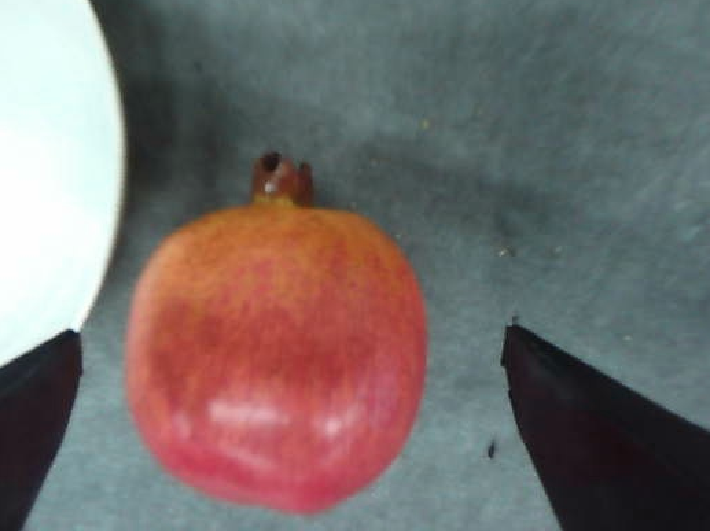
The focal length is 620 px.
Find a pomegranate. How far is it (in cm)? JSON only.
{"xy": [276, 339], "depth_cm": 12.8}
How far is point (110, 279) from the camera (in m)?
0.206
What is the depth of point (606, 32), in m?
0.180
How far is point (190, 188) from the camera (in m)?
0.199
